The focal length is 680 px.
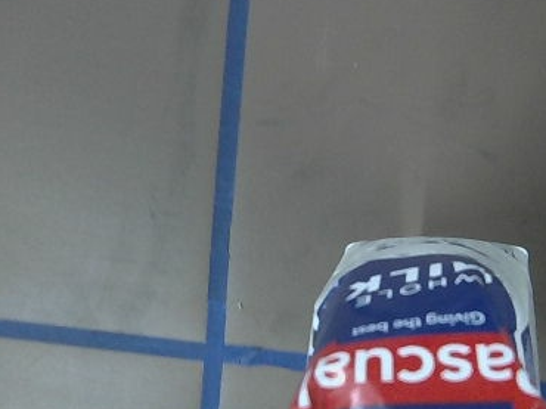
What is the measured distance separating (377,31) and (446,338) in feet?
0.781

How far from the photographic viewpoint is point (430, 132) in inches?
13.21

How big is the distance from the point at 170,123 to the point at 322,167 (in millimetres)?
81

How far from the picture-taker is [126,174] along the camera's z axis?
36.5cm

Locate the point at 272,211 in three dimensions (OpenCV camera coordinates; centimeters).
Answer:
(0.0, 0.4, 35.2)

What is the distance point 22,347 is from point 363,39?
0.241 m

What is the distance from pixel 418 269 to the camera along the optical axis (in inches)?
6.20

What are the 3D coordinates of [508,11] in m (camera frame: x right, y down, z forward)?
(0.114, -0.094, 0.327)

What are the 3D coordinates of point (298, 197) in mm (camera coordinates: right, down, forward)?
(13, -4, 349)

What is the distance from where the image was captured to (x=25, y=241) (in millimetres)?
377

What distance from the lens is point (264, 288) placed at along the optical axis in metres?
0.353

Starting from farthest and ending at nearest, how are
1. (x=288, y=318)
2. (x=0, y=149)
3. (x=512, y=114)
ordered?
(x=0, y=149)
(x=288, y=318)
(x=512, y=114)

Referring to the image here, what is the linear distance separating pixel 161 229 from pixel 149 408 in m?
0.096

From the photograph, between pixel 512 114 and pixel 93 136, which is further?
pixel 93 136

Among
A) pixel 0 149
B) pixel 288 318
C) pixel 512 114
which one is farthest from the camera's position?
pixel 0 149

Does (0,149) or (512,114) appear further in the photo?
(0,149)

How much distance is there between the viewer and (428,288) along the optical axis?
147 millimetres

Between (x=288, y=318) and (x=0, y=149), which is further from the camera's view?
(x=0, y=149)

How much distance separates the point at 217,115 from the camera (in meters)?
0.355

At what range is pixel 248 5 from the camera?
1.151 feet

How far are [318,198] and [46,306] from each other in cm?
15.6

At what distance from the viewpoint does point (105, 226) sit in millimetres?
368

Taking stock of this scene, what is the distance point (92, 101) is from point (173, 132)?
0.147 feet
